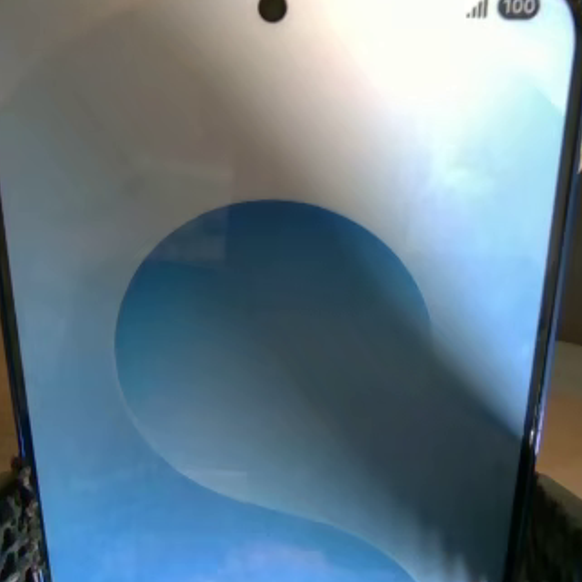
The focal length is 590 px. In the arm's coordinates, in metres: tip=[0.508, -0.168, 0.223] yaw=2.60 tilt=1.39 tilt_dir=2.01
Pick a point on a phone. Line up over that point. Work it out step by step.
Phone: pixel (278, 334)
Spot straight below the gripper: (274, 506)
Error right in the image ~ 0.018 m
Error up in the image ~ 0.027 m
Image right, in the arm's axes = (cos(yaw), sin(yaw)) = (cos(2.60), sin(2.60)) = (-0.857, 0.516)
Image up, in the arm's axes = (-sin(yaw), cos(yaw)) = (-0.516, -0.857)
Move = error right * image right + error up * image up = 0.018 * (-0.857, 0.516) + 0.027 * (-0.516, -0.857) = (-0.029, -0.014) m
Target = tip + move = (0.508, -0.168) + (-0.029, -0.014) = (0.479, -0.182) m
Length of the move = sqrt((-0.029)**2 + (-0.014)**2) = 0.032 m
Already lined up (within 0.02 m)? 0.032 >= 0.02, so no
